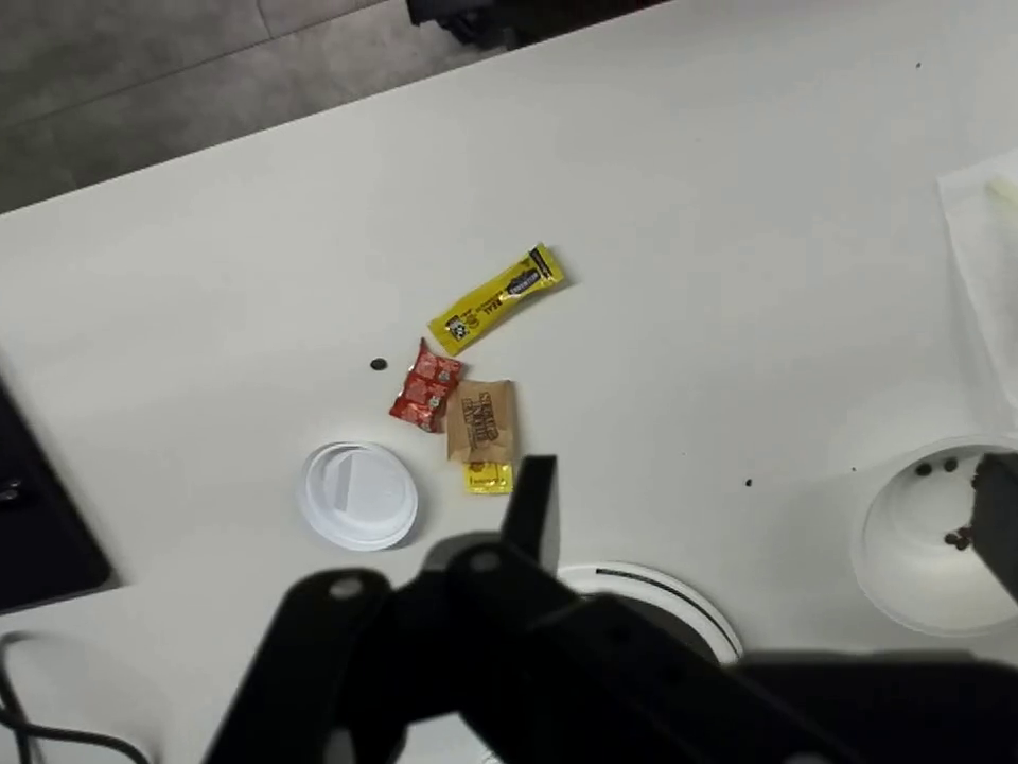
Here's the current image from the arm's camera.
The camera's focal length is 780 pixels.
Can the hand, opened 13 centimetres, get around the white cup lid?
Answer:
yes
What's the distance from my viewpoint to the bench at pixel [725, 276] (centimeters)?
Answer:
52.5 centimetres
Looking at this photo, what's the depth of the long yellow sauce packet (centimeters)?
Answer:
53.5 centimetres
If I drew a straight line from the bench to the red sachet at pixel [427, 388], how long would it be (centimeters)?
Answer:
22.8 centimetres
